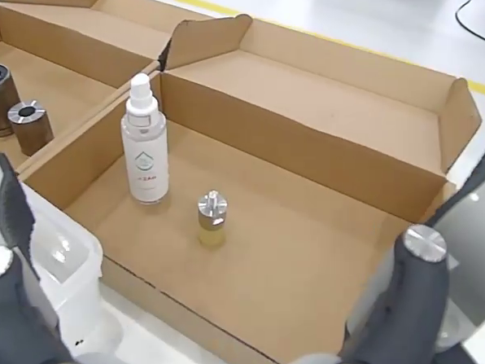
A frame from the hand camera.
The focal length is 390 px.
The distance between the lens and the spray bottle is 35 cm.
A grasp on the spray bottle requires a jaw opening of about 4 cm.
